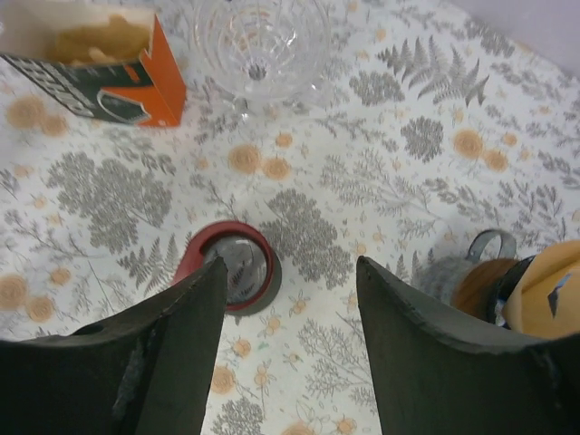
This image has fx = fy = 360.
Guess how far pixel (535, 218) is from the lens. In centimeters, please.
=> approx. 44.0 centimeters
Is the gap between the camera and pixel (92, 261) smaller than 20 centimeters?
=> no
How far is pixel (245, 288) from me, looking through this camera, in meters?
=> approx. 0.405 meters
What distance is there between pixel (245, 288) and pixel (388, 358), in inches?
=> approx. 12.5 inches
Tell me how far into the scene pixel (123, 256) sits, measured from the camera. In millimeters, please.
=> approx. 406 millimeters
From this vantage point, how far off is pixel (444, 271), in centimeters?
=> approx. 39.1 centimeters
